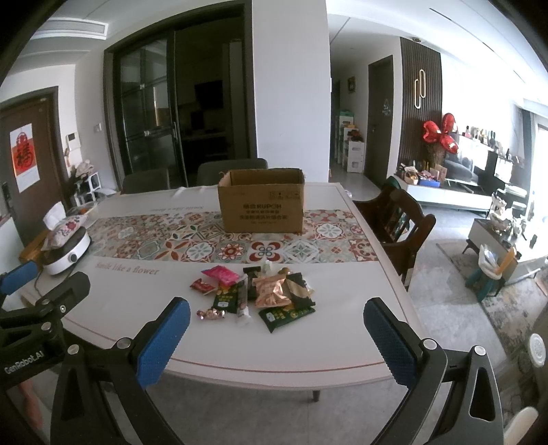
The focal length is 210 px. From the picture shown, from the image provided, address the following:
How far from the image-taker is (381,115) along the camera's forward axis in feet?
8.55

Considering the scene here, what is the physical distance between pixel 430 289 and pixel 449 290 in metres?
0.20

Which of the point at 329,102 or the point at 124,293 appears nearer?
the point at 124,293

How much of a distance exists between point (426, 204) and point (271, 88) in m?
2.26

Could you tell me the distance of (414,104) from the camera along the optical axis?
179.2cm

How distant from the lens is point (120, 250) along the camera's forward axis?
1.826 ft

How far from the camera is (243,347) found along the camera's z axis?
31.5 cm

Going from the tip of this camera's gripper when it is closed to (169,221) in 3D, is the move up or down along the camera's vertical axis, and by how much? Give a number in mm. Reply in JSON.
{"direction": "up", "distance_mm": 88}

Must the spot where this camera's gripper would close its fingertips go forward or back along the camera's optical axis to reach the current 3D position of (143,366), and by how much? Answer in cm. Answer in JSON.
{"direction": "back", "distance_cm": 7.2}

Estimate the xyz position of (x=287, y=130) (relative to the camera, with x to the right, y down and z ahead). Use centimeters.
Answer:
(8.3, -82.8, 152.3)

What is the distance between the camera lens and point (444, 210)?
2.34 m

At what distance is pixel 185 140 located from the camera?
1704 mm

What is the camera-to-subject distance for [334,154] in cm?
403.4

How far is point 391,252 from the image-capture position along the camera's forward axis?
1.942ft

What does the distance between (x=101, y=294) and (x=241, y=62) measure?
5.999 feet

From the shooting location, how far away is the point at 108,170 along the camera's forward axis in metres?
1.65

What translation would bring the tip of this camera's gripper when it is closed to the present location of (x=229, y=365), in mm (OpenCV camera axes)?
(-78, 170, 155)

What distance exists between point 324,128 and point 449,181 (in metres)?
2.13

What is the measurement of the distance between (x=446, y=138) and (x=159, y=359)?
117.97 inches

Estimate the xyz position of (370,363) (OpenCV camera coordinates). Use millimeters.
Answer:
(150, 206, 273)

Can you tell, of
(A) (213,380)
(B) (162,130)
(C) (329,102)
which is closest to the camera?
(A) (213,380)

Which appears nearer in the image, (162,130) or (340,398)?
(340,398)

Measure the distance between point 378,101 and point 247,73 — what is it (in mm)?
2424

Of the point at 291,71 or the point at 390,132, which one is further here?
the point at 390,132

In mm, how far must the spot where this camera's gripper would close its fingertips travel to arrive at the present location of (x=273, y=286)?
265

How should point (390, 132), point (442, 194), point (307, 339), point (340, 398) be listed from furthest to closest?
point (390, 132), point (442, 194), point (340, 398), point (307, 339)

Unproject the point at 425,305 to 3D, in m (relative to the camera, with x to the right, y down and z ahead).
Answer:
(1.031, 0.482, 1.144)
